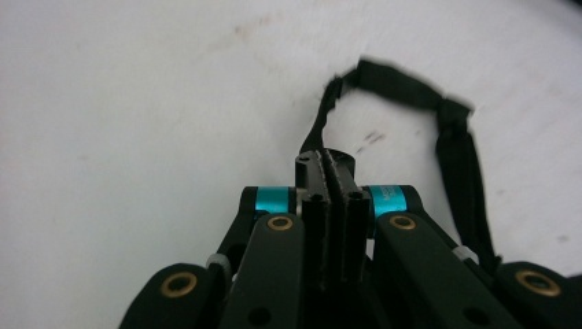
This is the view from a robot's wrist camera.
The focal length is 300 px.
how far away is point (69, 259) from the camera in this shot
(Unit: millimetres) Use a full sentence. Point (69, 259) appears at a camera distance of 112 mm.
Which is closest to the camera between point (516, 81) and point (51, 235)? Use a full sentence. Of point (516, 81) and point (51, 235), the camera is closer to point (51, 235).
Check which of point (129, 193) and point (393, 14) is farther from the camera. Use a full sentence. Comparing how far point (129, 193) and point (393, 14) are from the camera, the farther is point (393, 14).
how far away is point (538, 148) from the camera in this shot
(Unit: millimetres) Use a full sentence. In camera coordinates, point (538, 148) has a depth of 137 mm.
